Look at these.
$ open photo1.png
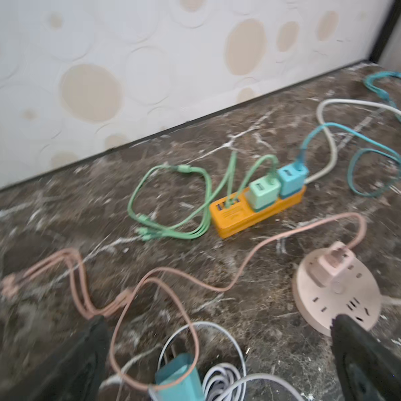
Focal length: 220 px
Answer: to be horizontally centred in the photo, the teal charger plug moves left.
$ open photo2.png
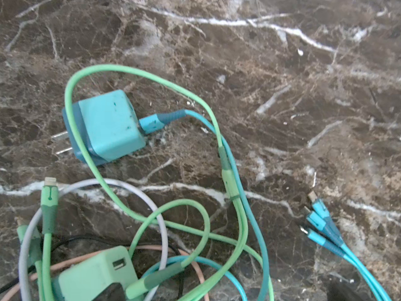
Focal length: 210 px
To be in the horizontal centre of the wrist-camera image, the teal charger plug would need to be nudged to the right.
